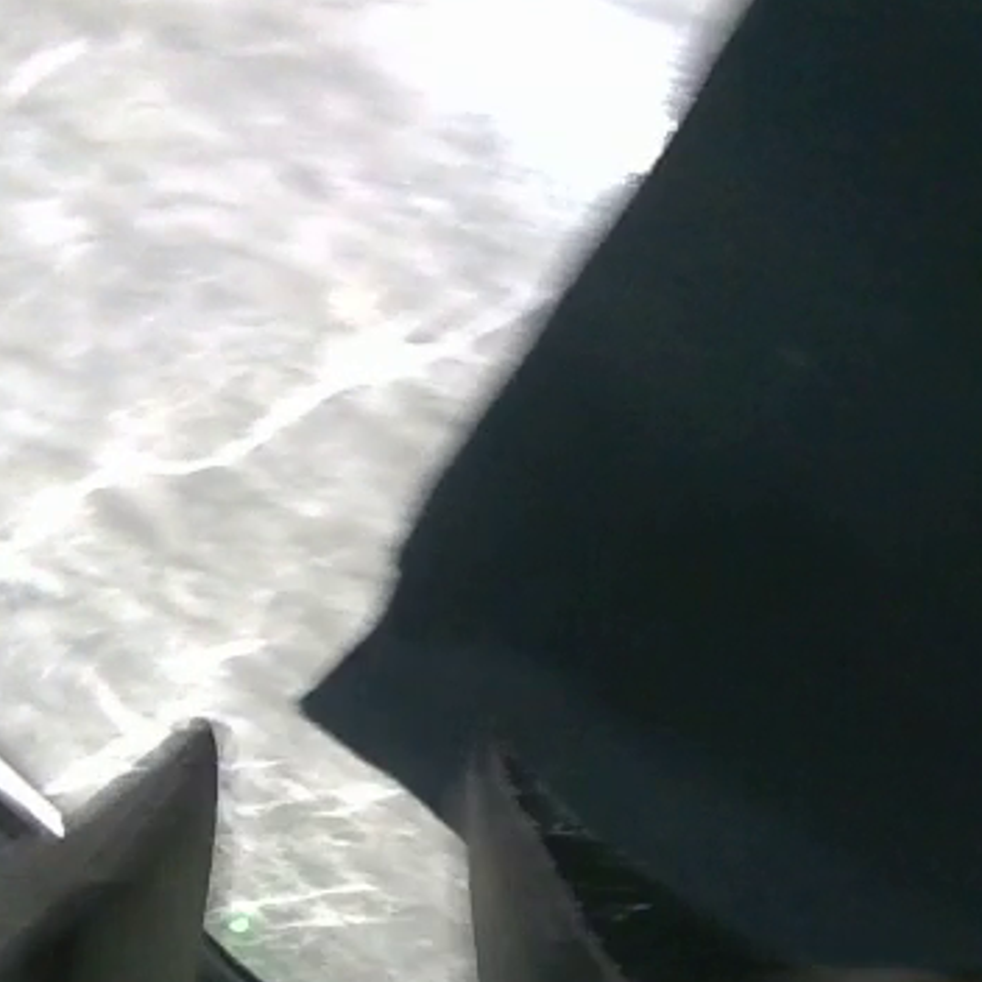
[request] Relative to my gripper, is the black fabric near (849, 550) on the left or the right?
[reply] To bring the tool in line with the black fabric near (849, 550), nudge it right.
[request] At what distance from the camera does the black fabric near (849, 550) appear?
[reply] Looking through the camera, the black fabric near (849, 550) is about 158 mm away.
